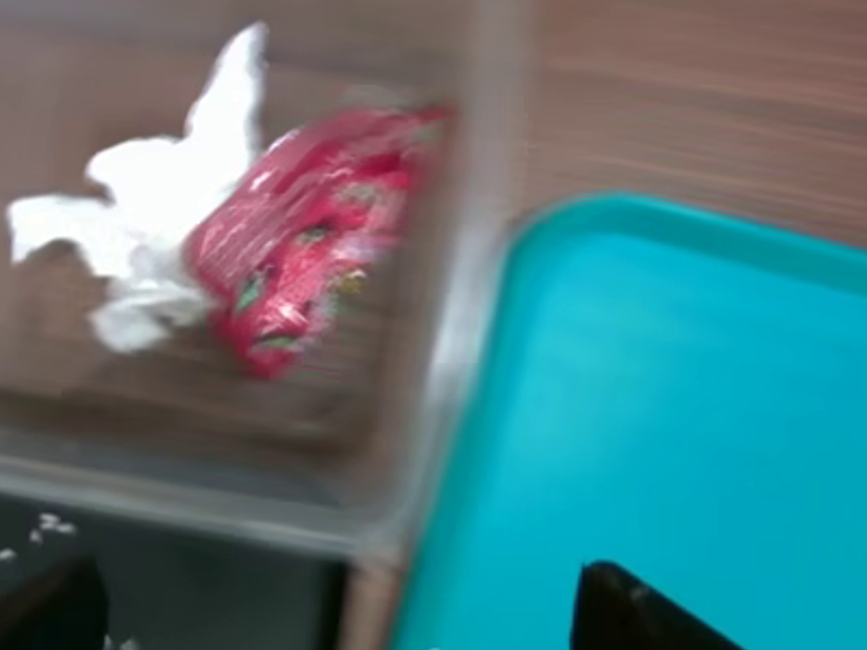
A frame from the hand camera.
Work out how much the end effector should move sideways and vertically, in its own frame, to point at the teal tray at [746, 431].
16.5 cm to the right and 8.7 cm down
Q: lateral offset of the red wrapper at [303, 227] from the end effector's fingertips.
1.2 cm to the left
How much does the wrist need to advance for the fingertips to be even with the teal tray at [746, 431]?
about 16.9 cm
